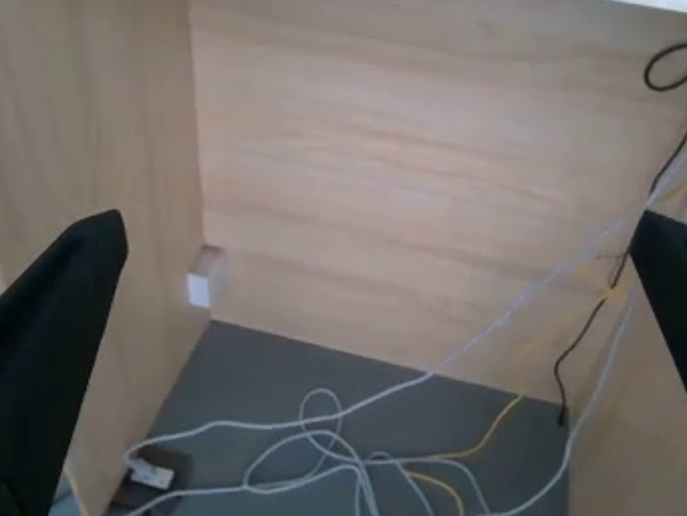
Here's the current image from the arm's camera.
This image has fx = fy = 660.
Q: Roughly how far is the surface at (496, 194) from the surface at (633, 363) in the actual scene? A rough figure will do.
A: 34 centimetres
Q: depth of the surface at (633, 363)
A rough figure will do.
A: 106 centimetres
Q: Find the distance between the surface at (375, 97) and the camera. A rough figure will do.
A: 102 centimetres
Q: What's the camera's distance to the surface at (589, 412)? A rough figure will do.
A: 121 centimetres
